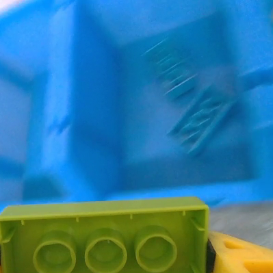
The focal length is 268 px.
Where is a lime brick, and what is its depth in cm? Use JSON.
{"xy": [102, 246], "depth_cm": 7.9}
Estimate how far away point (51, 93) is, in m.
0.238
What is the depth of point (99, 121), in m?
0.268
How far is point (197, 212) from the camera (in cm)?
8.0
